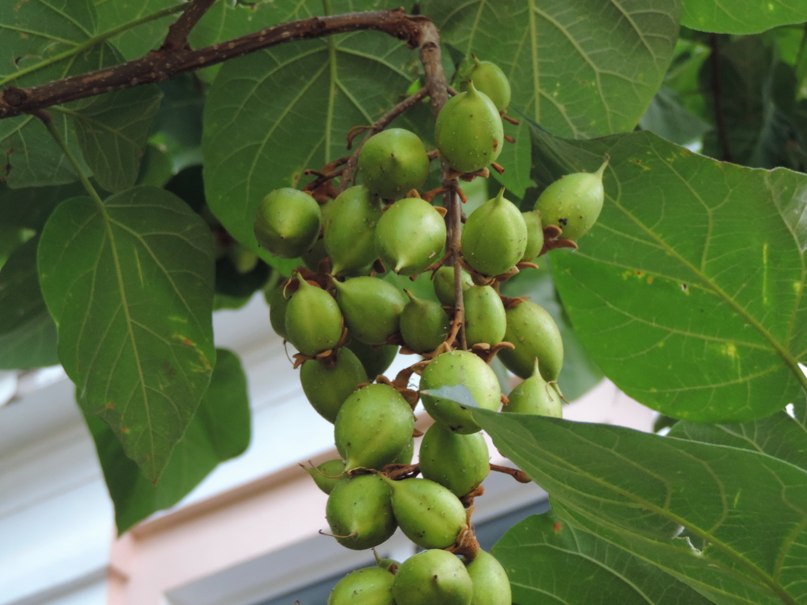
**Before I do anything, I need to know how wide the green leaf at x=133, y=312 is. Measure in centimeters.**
about 7.6 cm

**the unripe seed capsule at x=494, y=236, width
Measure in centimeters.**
about 2.4 cm

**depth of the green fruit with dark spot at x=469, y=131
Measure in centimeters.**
about 46.3 cm

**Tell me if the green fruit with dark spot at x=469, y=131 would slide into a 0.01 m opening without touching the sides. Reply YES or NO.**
NO

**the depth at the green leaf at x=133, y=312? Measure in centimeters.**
about 60.4 cm

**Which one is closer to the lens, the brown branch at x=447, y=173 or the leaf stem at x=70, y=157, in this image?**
the brown branch

